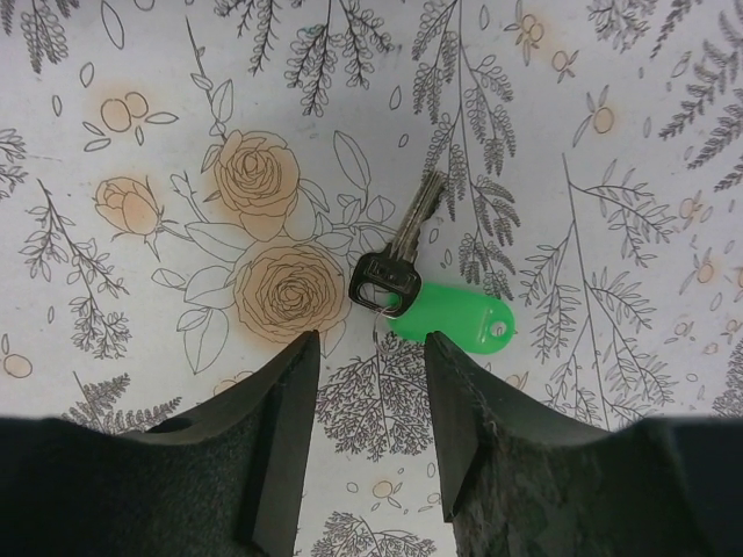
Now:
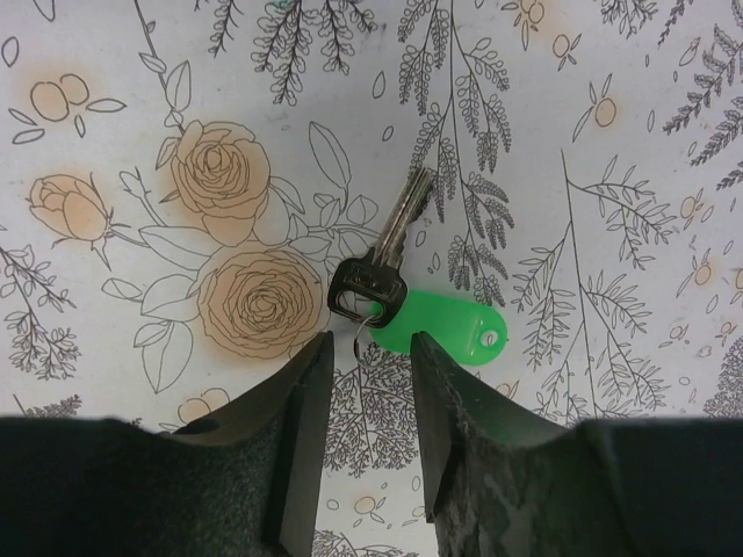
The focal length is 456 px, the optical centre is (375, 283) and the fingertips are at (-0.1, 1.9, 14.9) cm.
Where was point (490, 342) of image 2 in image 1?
[499, 333]
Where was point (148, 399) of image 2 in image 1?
[187, 379]
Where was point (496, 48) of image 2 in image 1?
[500, 64]
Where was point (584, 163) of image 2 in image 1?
[585, 166]
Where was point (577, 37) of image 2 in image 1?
[574, 53]
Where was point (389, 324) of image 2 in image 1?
[405, 313]
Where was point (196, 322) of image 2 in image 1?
[232, 309]
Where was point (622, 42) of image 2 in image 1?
[617, 56]
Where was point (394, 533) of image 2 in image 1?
[410, 518]
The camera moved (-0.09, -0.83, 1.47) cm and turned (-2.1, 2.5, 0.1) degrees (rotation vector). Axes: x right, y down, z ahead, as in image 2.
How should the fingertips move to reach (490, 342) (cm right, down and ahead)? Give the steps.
Same point in image 1: (499, 333)
Lens distortion: small
With the camera's turn undone = (499, 333) rotated by (2.1, -2.5, -0.1) degrees = (478, 316)
Shift in y = 316 - 342 = -26 px
Pixels from centre = 316 - 283 = 33 px
Depth = (focal length * move down - pixels from centre * move ahead) / shift = (456 * (-0.83) - 33 * 1.47) / (-26) = (-378.48 - 48.51) / (-26) = -426.99 / (-26) = 16.4 cm
Right of the camera = (x - centre x) * depth / focal length = (490 - 375) * 16.4 / 456 = 4.1 cm
Down from the camera = (y - centre y) * depth / focal length = (342 - 283) * 16.4 / 456 = 2.1 cm
From the fingertips = (right, down, depth) - fingertips = (4.1, 2.1, 16.4) - (-0.1, 1.9, 14.9) = (4.2, 0.2, 1.5) cm
Between the fingers? maybe
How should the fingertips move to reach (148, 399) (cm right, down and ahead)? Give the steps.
Same point in image 1: (187, 379)
Lens distortion: small
With the camera's turn undone = (187, 379) rotated by (2.1, -2.5, -0.1) degrees = (165, 364)
Shift in y = 364 - 399 = -35 px
Pixels from centre = 364 - 283 = 81 px
Depth = (focal length * move down - pixels from centre * move ahead) / shift = (456 * (-0.83) - 81 * 1.47) / (-35) = (-378.48 - 119.07) / (-35) = -497.55 / (-35) = 14.2 cm
Right of the camera ≈ -7.2 cm
Down from the camera ≈ 3.7 cm
From the fingertips = (right, down, depth) - fingertips = (-7.2, 3.7, 14.2) - (-0.1, 1.9, 14.9) = (-7.1, 1.8, -0.7) cm
Between the fingers? no
